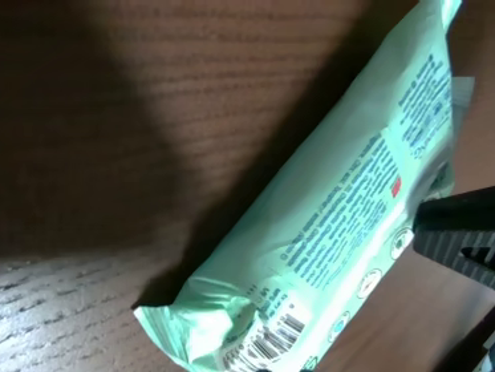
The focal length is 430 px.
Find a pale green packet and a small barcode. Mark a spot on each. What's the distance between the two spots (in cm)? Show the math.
Pale green packet: pixel (260, 311), depth ≈ 10.9 cm
Small barcode: pixel (252, 356), depth ≈ 11.6 cm
Offset across the image ≈ 1.4 cm
Depth offset = 11.6 − 10.9 = 0.7 cm
Straight-line distance = √(offset across the image² + depth offset²) = √(1.4² + 0.7²) = 1.6 cm
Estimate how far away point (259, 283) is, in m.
0.107
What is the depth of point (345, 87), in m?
0.127
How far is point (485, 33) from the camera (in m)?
0.182
